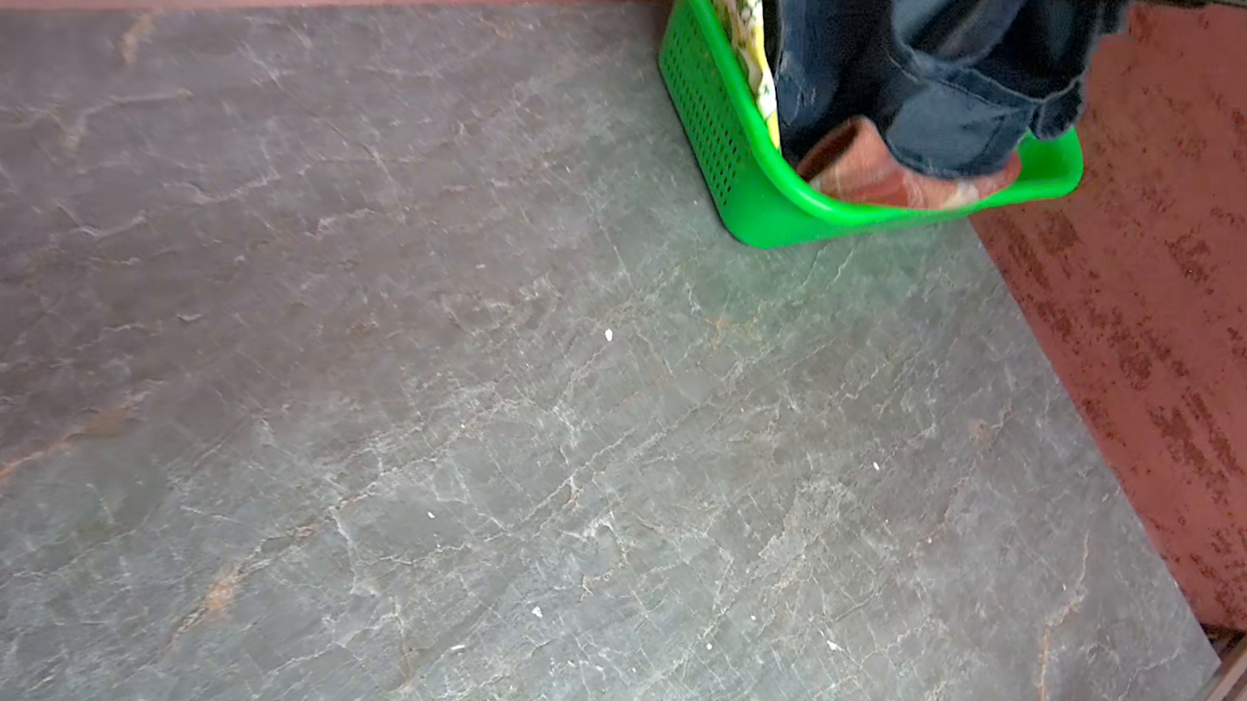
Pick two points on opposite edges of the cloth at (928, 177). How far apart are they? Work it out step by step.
Physical span ≈ 13.9 cm
Edges: (811, 149), (995, 193)
Span in pixels = √((995 - 811)² + (193 - 149)²) = 189 px
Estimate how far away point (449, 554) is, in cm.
35.0
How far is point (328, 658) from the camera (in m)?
0.314
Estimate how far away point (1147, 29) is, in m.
0.533
